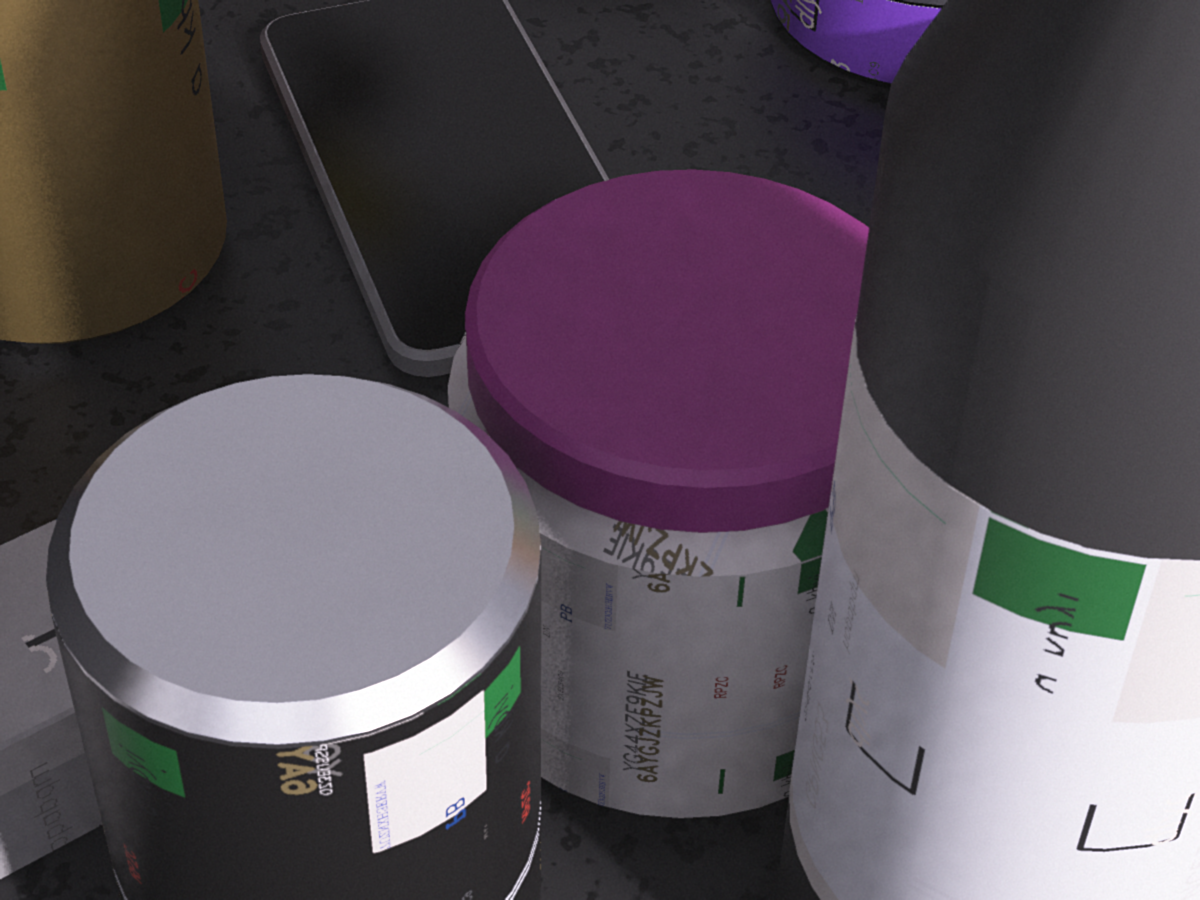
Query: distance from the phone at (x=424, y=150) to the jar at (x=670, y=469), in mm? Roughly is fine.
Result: 219
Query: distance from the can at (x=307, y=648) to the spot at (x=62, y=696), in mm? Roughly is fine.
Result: 103
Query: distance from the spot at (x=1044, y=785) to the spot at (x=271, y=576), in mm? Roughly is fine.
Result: 115
